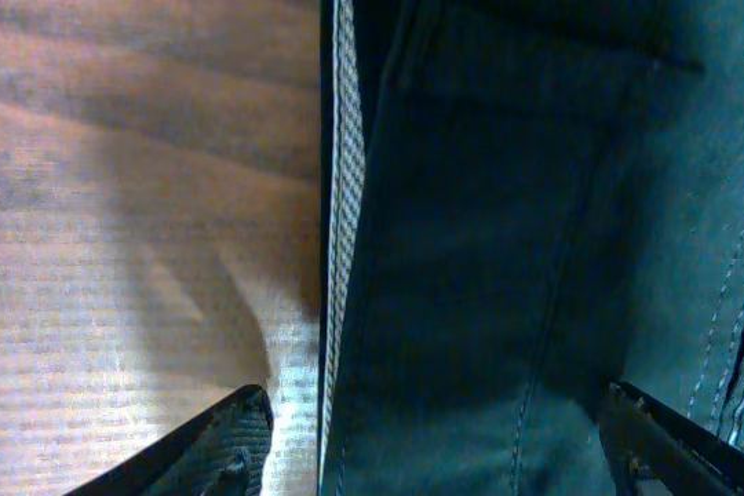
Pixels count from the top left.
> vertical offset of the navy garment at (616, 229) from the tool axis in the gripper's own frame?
1.4 in up.
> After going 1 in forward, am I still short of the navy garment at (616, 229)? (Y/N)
N.
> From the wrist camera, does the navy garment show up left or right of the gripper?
Right.
